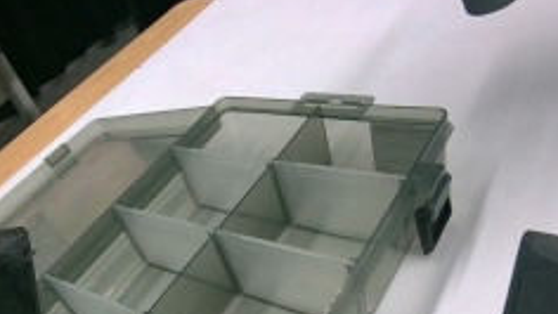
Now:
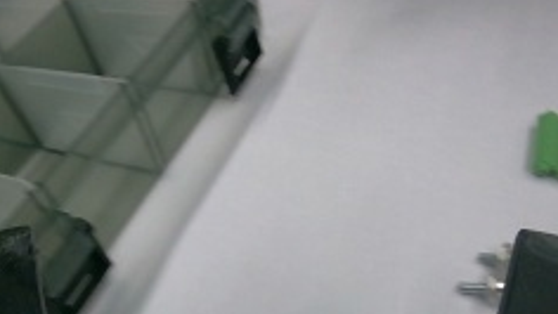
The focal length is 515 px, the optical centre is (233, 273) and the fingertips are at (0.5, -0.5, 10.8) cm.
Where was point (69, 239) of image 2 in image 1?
out of view
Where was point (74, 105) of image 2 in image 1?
[291, 271]
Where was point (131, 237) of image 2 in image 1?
out of view
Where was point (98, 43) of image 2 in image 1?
[291, 197]
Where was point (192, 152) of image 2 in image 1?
[392, 309]
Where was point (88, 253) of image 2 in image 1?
out of view
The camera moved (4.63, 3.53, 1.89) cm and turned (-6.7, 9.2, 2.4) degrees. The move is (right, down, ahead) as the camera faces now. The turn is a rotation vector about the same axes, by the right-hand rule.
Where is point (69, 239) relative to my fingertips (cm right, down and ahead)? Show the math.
In image 1: out of view, so can't triangulate
Estimated depth: about 14.7 cm
Right of the camera = (x - centre x) * depth / focal length = (69 - 233) * 14.7 / 515 = -4.7 cm
Down from the camera = (y - centre y) * depth / focal length = (239 - 273) * 14.7 / 515 = -1.0 cm
Offset = (right, down, depth) - fingertips = (-4.7, -1.0, 14.7) - (0.5, -0.5, 10.8) = (-5.2, -0.5, 3.9) cm
Would closing now pinch that exact spot? no
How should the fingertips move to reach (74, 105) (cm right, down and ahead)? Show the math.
In image 1: (291, 271)
Lens distortion: small
Corrected for the turn = (291, 271) rotated by (6.7, -9.2, -2.4) degrees = (207, 210)
Disparity in x = 207 - 74 = 133 px
Pixels from centre = 207 - 233 = -26 px
Depth = (focal length * move right - pixels from centre * move ahead) / disparity = (515 * 4.63 - (-26) * 1.89) / 133 = (2384.45 - (-49.14)) / 133 = 2433.59 / 133 = 18.3 cm
Right of the camera = (x - centre x) * depth / focal length = (74 - 233) * 18.3 / 515 = -5.6 cm
Down from the camera = (y - centre y) * depth / focal length = (105 - 273) * 18.3 / 515 = -6.0 cm
Offset = (right, down, depth) - fingertips = (-5.6, -6.0, 18.3) - (0.5, -0.5, 10.8) = (-6.1, -5.5, 7.5) cm
Would closing now pinch that exact spot? no
